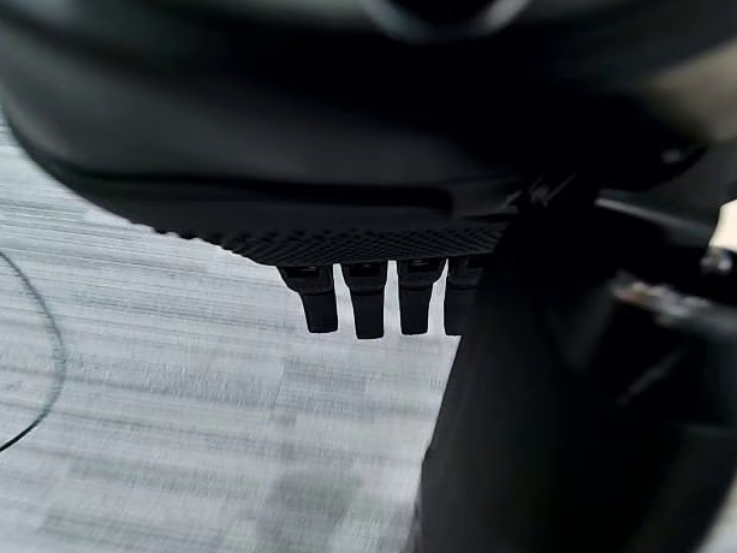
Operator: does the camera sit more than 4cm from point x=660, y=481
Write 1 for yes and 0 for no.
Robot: 1
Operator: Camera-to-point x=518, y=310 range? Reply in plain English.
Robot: I'd say 6.6cm.
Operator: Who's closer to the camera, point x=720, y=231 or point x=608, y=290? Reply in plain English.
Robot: Point x=608, y=290, by the look of it.
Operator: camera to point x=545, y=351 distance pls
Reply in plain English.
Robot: Somewhere near 6.3cm.
